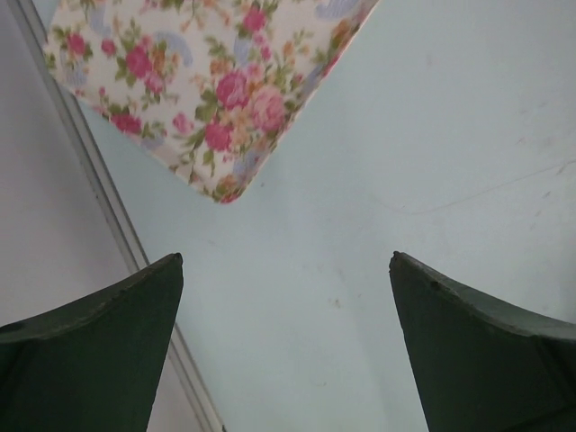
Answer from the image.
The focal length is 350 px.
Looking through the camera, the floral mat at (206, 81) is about 29.0 cm away.
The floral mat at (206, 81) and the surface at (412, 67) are 16.3 cm apart.
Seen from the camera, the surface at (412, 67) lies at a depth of 25.8 cm.
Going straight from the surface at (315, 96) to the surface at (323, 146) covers 3.9 cm.
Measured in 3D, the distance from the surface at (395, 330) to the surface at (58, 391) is 29.7 cm.
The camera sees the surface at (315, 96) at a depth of 27.7 cm.
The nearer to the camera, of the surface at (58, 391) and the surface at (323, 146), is the surface at (58, 391).
